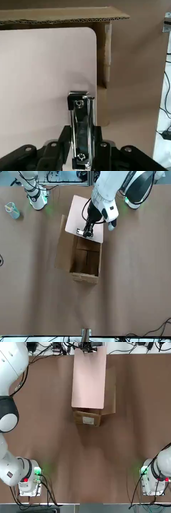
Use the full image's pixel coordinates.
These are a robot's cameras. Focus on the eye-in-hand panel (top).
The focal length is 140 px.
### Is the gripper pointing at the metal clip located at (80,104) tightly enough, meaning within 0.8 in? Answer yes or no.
No

